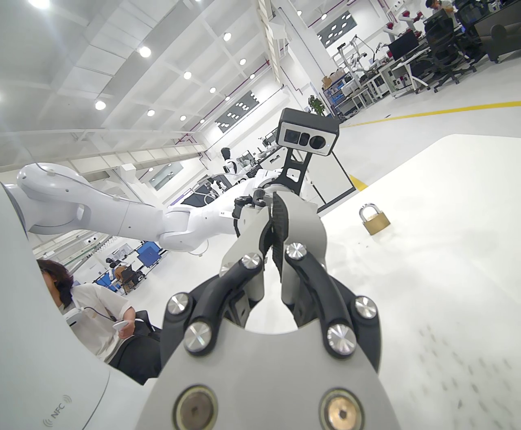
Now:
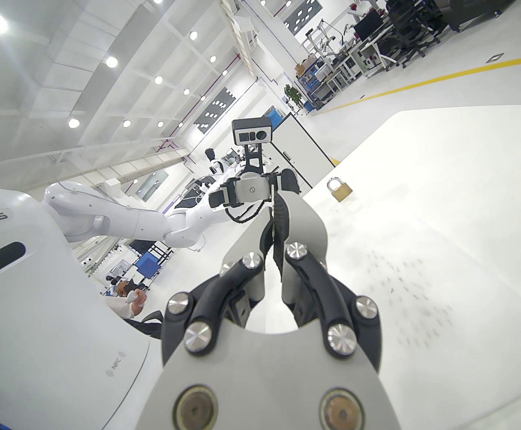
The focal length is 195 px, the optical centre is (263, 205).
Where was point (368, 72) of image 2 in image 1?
[397, 92]
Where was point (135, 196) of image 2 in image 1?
[148, 184]
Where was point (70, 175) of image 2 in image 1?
[89, 155]
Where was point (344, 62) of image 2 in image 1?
[372, 80]
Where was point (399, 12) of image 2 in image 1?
[437, 36]
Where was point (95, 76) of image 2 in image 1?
[127, 63]
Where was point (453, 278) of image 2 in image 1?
out of view
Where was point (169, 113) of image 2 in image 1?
[192, 108]
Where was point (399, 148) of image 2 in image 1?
[452, 178]
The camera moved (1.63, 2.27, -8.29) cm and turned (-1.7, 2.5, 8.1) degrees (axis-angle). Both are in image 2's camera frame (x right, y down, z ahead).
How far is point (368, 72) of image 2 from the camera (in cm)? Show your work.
Match in image 1: (397, 92)
Lens distortion: small
Without the rotation = (397, 92) rotated by (1.7, -2.5, -8.1) degrees = (370, 70)
Disparity in x = 370 - 368 = 2 px, too small to triangulate
Depth by eye ~ 483.0 cm
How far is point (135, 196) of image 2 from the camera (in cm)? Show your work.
Match in image 1: (148, 184)
Lens distortion: too large to triangulate
Depth by eye ~ 590.0 cm
